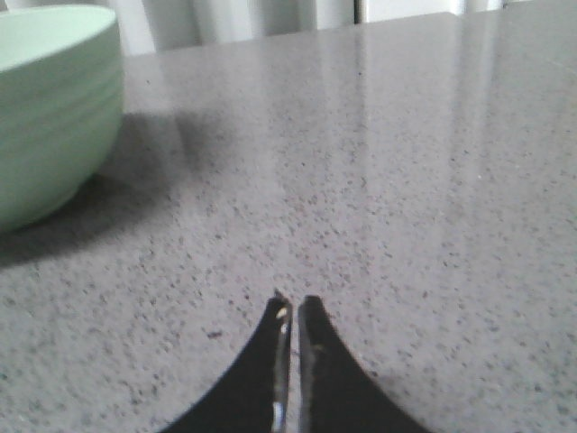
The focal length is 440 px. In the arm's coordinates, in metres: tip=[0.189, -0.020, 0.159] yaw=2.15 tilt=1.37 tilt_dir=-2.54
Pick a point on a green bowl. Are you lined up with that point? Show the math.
Green bowl: at (60, 59)
Where the gripper would land, going straight down: below the image
Error right in the image ≈ -0.097 m
Error up in the image ≈ 0.129 m
Image right, in the arm's axes = (cos(yaw), sin(yaw)) = (cos(2.15), sin(2.15)) = (-0.547, 0.837)
Image up, in the arm's axes = (-sin(yaw), cos(yaw)) = (-0.837, -0.547)
Move = error right × image right + error up × image up = -0.097 × (-0.547, 0.837) + 0.129 × (-0.837, -0.547) = (-0.055, -0.152) m
New position = tip + move = (0.189, -0.020) + (-0.055, -0.152) = (0.134, -0.172) m
Length of the move = √((-0.055)² + (-0.152)²) = 0.162 m
Lined up (within 0.02 m)? 0.162 ≥ 0.02, so no
